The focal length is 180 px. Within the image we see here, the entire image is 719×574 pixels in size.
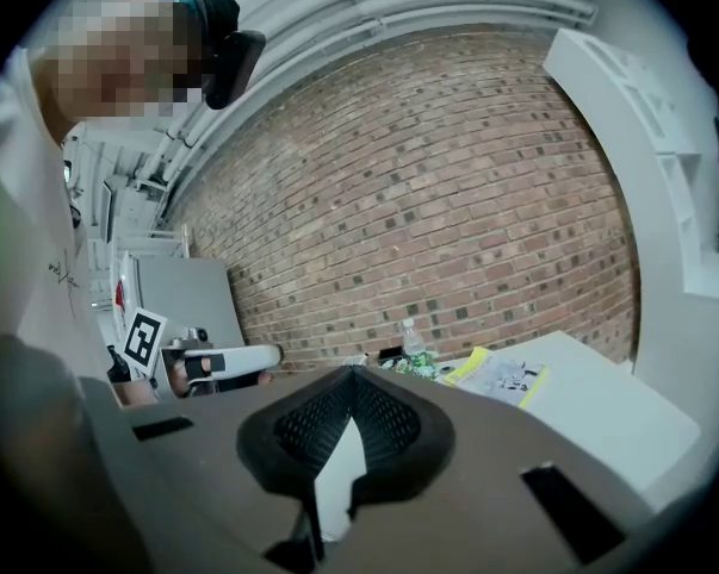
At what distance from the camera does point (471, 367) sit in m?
0.475

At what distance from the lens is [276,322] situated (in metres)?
0.868

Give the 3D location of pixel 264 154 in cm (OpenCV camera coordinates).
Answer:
(-52.0, -72.7, 77.4)

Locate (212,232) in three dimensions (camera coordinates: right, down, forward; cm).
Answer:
(-100.3, -36.7, 99.5)

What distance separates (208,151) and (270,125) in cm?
69.4

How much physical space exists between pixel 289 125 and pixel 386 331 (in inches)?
44.26

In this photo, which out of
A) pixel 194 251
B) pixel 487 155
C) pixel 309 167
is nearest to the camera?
pixel 487 155

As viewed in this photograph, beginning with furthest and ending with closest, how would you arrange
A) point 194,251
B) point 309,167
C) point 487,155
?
1. point 194,251
2. point 309,167
3. point 487,155

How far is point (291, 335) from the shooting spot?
33.10 inches

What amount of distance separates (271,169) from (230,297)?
72.9cm

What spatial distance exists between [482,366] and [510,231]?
1.476 feet

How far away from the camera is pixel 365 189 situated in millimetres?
643

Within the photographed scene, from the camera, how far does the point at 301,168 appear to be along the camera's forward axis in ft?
2.359

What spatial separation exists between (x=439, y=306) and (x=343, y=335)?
395 mm

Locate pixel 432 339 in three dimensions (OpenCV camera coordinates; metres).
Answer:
(0.267, 0.195, 0.624)

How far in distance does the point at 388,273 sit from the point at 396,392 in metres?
0.592

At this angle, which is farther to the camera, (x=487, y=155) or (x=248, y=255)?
(x=248, y=255)

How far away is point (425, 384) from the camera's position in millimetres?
85

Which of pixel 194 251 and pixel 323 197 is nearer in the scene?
pixel 323 197

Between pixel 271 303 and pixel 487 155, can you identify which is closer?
pixel 487 155

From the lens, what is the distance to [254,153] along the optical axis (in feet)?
2.610

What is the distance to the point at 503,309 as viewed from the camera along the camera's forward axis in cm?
52.9

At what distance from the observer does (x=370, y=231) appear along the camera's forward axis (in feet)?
2.157
